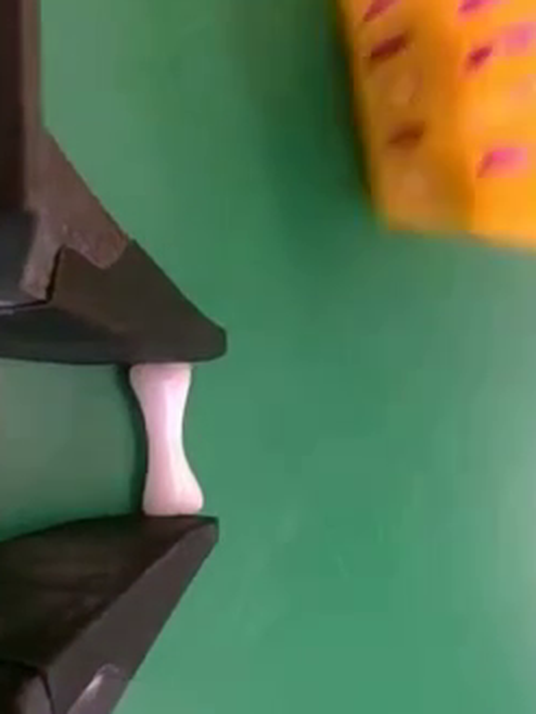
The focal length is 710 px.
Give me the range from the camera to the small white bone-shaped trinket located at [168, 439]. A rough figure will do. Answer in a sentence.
Along the camera's viewing axis, the small white bone-shaped trinket located at [168, 439] is 109 mm out.
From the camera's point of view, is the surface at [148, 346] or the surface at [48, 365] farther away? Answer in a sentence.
Of the surface at [48, 365] and the surface at [148, 346], the one farther from the camera is the surface at [48, 365].
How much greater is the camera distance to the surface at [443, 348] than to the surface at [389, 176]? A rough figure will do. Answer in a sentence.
Compared with the surface at [389, 176], the surface at [443, 348] is farther from the lens by 21 mm.
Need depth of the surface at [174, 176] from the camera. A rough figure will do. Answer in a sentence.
Measured from the camera, the surface at [174, 176] is 115 mm away.
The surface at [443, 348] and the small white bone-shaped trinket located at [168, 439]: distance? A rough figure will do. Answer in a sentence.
The surface at [443, 348] and the small white bone-shaped trinket located at [168, 439] sit about 67 mm from each other.
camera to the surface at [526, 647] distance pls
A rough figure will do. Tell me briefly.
The surface at [526, 647] is at a depth of 167 mm.
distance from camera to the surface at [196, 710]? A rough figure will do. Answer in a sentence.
The camera is separated from the surface at [196, 710] by 120 mm.
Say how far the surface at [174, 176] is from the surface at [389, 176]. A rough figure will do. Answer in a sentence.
Measured in 3D, the distance from the surface at [174, 176] to the surface at [389, 176] is 39 mm.
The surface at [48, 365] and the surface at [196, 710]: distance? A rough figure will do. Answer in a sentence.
Going straight from the surface at [48, 365] to the surface at [196, 710] covers 65 mm.
